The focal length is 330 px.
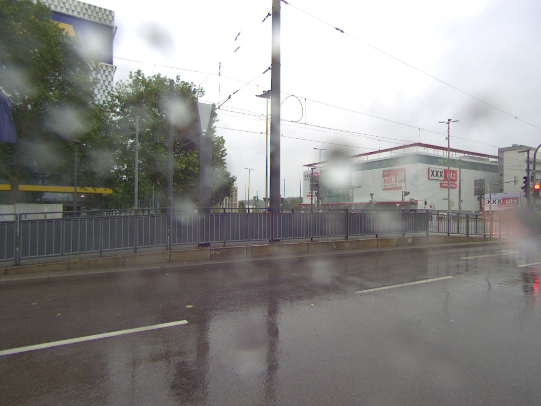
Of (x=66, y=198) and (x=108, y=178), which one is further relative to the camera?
(x=66, y=198)

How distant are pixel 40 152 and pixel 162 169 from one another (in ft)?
37.5

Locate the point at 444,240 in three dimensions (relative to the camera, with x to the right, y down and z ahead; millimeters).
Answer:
(6928, 1415, 13337)

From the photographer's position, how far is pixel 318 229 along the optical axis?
10.2 meters

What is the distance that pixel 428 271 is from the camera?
43.1ft

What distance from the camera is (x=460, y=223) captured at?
47.1ft

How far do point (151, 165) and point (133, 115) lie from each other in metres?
29.7

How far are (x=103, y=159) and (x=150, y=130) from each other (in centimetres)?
723

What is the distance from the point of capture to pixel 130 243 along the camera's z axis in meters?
7.34

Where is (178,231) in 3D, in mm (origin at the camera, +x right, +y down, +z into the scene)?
(-2195, 644, 7880)

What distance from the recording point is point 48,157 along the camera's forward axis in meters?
33.2

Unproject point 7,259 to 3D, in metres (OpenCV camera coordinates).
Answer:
(-5.08, 1.06, 6.37)

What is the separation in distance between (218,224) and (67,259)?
132 inches

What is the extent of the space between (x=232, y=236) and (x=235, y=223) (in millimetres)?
362

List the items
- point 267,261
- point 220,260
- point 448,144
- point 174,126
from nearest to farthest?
point 220,260
point 267,261
point 174,126
point 448,144

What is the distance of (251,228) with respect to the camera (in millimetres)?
8875

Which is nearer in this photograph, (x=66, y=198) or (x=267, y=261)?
(x=267, y=261)

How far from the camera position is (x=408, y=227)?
487 inches

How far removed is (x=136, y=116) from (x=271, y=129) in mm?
3885

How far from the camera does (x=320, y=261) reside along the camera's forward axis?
9.74m

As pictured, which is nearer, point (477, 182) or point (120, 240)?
point (120, 240)

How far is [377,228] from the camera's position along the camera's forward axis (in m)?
11.6

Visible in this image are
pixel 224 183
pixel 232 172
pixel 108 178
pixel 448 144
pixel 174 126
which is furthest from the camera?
pixel 232 172
